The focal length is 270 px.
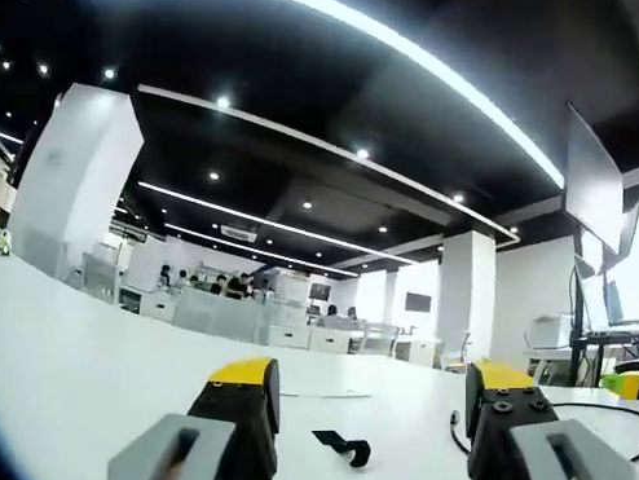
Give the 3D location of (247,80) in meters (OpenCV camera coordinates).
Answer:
(-0.831, -1.648, 2.478)

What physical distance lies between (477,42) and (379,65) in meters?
0.904

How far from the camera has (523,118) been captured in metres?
1.980

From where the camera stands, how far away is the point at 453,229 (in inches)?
186.26

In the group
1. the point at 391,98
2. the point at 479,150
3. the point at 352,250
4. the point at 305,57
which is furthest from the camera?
the point at 352,250

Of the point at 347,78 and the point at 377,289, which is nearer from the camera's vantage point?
the point at 347,78

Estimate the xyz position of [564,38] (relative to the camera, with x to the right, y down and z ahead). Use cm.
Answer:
(182.2, -162.1, 100.5)

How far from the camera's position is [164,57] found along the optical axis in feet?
7.053

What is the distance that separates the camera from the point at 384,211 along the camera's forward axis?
15.229 feet

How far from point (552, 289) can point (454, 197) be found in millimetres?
2675

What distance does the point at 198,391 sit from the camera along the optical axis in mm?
379

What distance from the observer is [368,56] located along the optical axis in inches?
77.50

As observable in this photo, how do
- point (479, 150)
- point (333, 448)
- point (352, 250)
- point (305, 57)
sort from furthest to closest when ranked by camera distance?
1. point (352, 250)
2. point (479, 150)
3. point (305, 57)
4. point (333, 448)

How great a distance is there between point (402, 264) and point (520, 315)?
2905 millimetres

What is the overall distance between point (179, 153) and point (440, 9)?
13.378 feet

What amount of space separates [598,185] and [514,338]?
490.0 centimetres

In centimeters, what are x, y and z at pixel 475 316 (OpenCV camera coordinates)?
(241.9, 124.9, 370.2)

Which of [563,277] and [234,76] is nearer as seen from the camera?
[234,76]

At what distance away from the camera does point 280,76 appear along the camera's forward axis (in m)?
2.383

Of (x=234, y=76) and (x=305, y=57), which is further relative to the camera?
(x=234, y=76)

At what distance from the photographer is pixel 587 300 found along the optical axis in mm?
468

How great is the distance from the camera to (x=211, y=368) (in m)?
0.541

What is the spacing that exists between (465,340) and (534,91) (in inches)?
121.68
